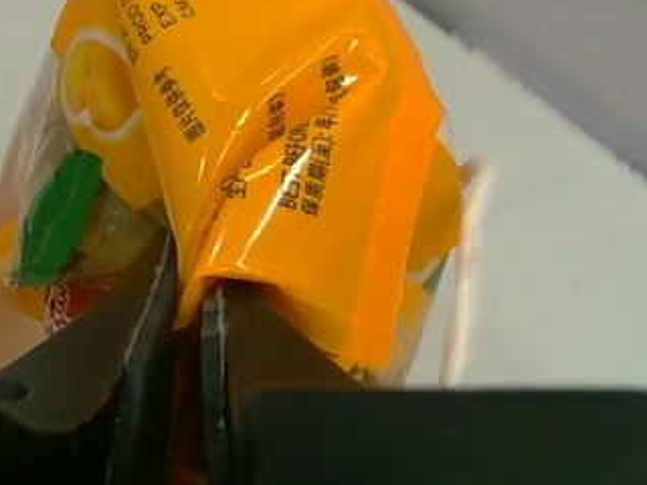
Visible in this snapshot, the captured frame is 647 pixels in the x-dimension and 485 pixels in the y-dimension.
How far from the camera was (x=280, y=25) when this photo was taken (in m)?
0.125

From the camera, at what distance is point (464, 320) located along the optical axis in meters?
0.523

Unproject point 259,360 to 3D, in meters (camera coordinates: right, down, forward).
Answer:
(-0.007, 0.013, 0.090)

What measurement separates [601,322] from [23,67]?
0.439 m

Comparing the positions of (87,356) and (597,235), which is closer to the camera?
(87,356)

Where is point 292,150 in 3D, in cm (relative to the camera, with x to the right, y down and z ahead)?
(-0.5, -1.4, 11.6)

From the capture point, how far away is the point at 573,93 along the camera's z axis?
59.6 cm

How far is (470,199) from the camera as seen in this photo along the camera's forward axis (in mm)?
536

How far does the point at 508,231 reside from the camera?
1.837ft

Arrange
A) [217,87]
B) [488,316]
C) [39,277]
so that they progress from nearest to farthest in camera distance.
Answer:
[217,87], [39,277], [488,316]

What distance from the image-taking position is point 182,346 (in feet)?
0.355

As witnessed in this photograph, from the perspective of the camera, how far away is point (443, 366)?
505 millimetres

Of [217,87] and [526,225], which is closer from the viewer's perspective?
[217,87]

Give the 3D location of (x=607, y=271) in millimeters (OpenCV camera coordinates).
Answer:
(188, 18, 557)

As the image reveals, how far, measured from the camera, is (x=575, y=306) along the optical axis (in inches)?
21.40

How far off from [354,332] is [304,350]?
0.025 m

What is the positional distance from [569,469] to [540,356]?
0.512 meters

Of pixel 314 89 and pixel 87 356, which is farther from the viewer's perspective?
pixel 314 89

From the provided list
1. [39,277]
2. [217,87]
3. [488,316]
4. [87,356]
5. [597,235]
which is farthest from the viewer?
[597,235]

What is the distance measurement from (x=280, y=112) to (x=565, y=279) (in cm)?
46.5

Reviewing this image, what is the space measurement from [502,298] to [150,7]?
1.455 ft

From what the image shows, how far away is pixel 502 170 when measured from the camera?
58.0 cm

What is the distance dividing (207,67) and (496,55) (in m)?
0.538
